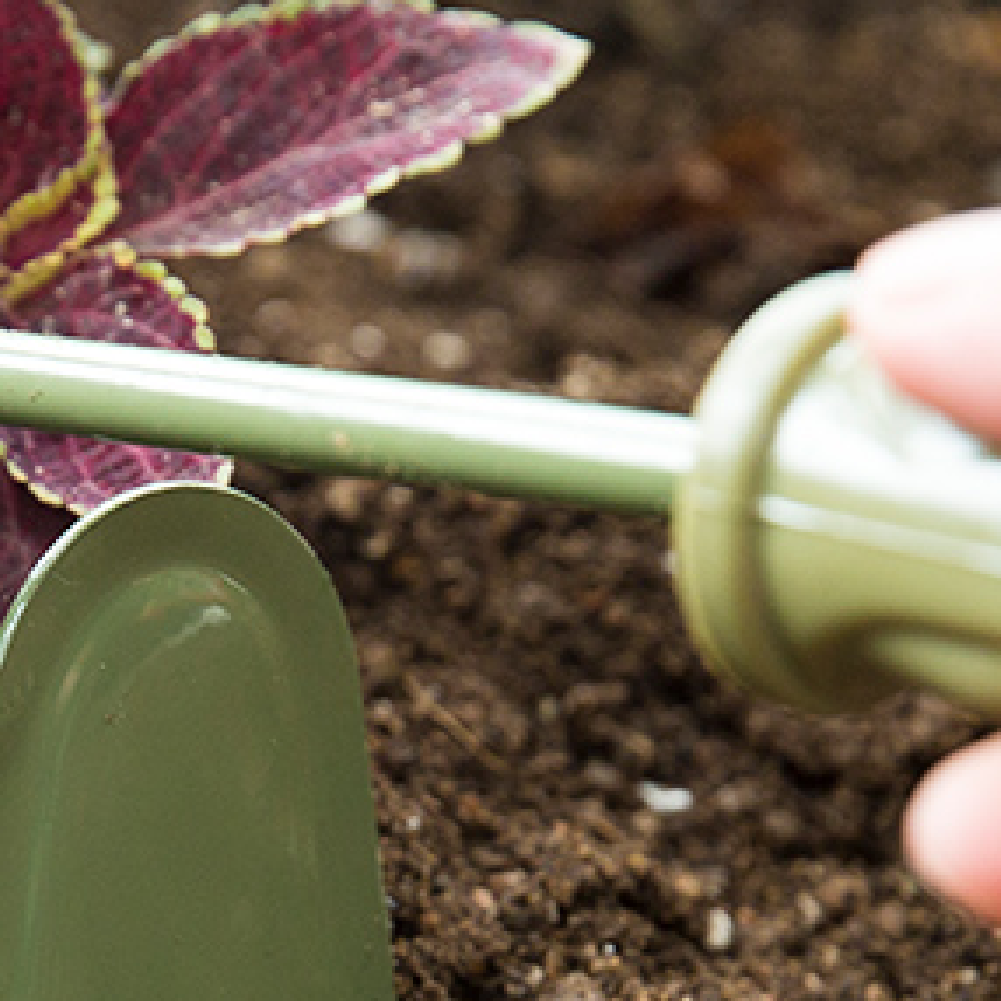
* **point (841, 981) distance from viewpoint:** 493 mm
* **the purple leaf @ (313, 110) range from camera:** 474 mm
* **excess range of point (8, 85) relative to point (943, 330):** 93 mm
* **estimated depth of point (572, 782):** 516 mm
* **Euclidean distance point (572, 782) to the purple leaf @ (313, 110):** 84 mm
